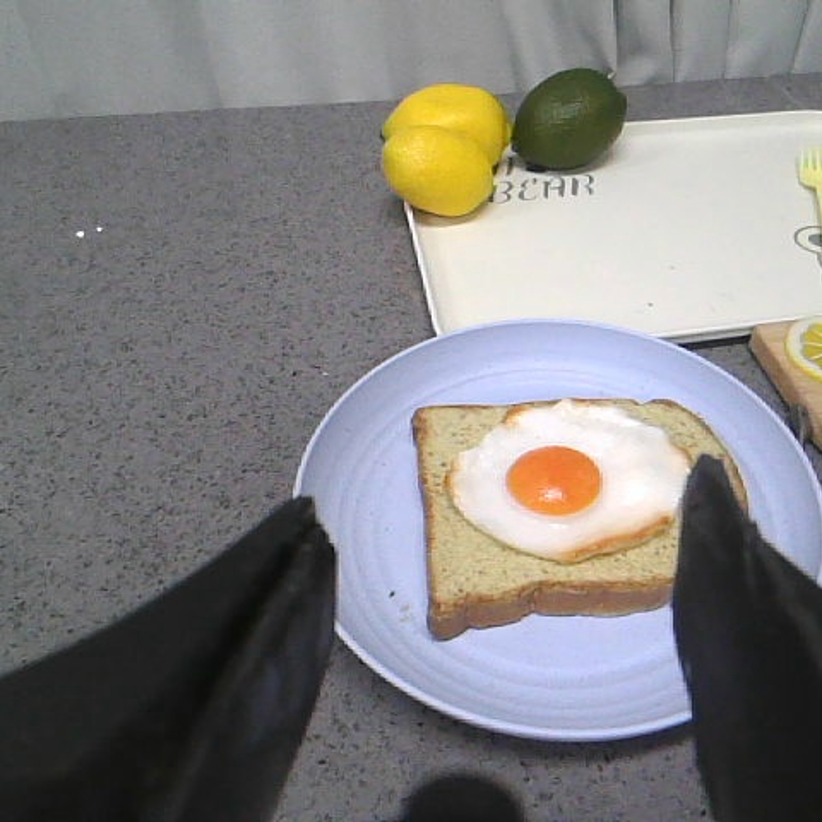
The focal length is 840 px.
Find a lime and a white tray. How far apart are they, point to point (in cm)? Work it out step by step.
Lime: pixel (567, 120), depth ~ 59.0 cm
White tray: pixel (679, 240), depth ~ 56.2 cm
Gap across the image ~ 11.4 cm
Depth gap = 59.0 - 56.2 = 2.8 cm
Total distance = sqrt(gap across the image**2 + depth gap**2) = sqrt(11.4**2 + 2.8**2) = 11.7 cm
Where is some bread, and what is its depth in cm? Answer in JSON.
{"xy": [483, 583], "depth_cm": 32.9}
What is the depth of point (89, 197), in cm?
58.3
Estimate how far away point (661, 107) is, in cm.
73.2
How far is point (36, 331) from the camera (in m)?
0.47
